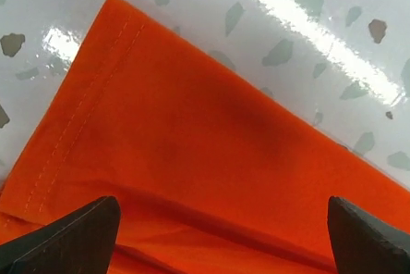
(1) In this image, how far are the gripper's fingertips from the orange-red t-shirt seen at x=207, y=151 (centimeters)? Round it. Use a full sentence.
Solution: The separation between the fingertips and the orange-red t-shirt seen at x=207, y=151 measures 4 centimeters.
